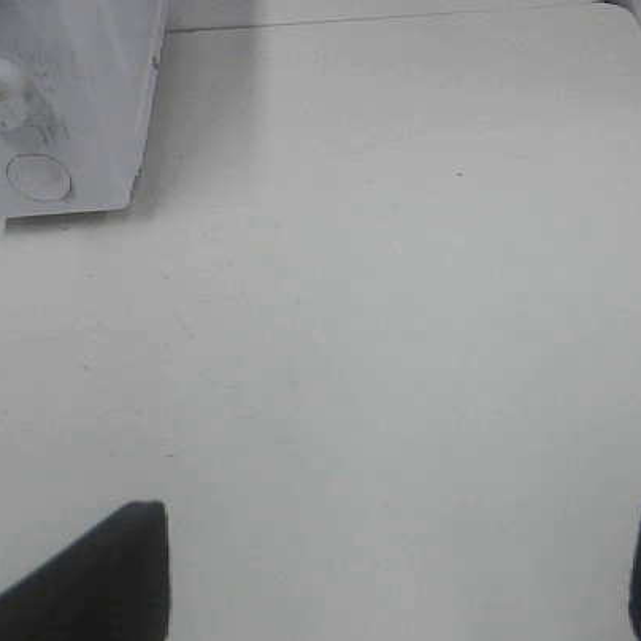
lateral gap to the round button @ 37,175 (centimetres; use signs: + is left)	20.9
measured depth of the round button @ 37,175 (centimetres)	47.6
